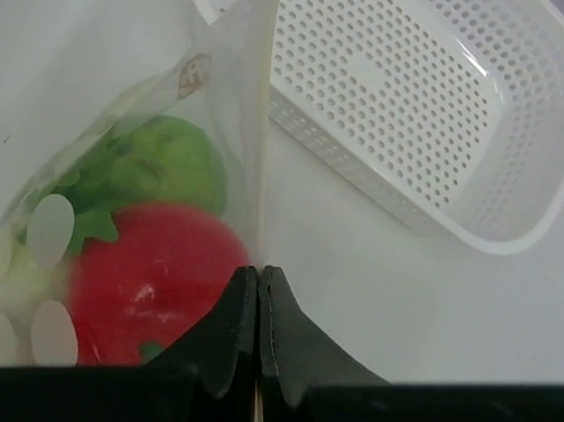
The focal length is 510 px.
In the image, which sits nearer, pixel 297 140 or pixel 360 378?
pixel 360 378

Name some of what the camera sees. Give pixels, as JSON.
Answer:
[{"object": "fake food", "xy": [158, 279]}]

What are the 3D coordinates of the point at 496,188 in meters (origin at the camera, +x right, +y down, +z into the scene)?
(0.198, -0.021, 0.479)

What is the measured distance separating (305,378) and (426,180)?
425 millimetres

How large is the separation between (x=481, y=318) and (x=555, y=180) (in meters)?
0.142

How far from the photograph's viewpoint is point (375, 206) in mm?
455

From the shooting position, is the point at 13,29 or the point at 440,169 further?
the point at 440,169

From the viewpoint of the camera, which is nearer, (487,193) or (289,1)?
(289,1)

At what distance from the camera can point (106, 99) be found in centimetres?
37.6

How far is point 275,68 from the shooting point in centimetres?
42.9

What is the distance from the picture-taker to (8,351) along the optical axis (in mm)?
314

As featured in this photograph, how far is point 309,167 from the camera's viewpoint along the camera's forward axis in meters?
0.435

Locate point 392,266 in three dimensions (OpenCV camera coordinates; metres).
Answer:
(0.097, 0.049, 0.453)

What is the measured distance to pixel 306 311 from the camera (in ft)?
1.364

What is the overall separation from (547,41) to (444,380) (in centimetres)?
31.8

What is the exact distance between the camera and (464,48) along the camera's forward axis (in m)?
0.510

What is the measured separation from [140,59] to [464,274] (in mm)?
344

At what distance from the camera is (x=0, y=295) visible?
0.322 meters
